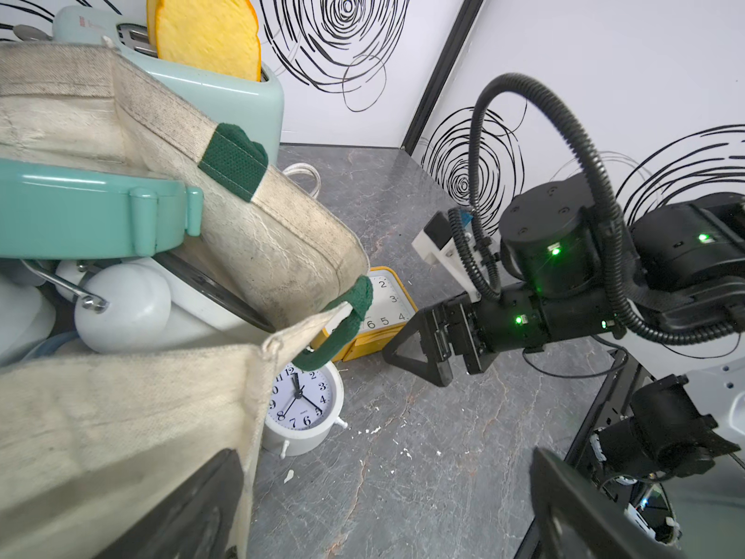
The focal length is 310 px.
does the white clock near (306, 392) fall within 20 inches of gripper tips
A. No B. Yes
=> B. Yes
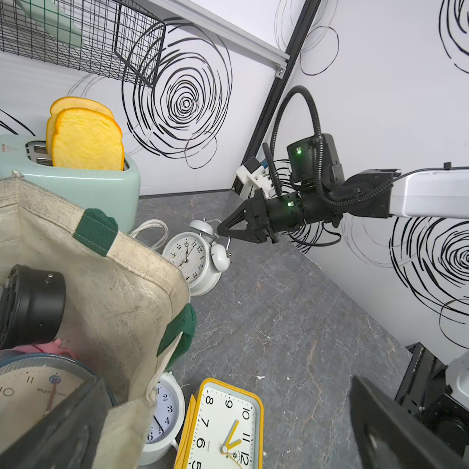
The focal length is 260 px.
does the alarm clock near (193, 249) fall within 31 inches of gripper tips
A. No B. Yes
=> B. Yes
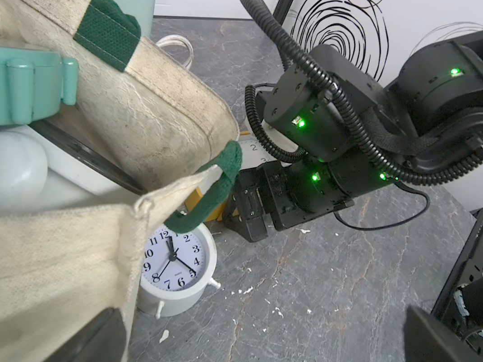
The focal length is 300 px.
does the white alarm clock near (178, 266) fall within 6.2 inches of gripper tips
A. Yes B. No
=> B. No
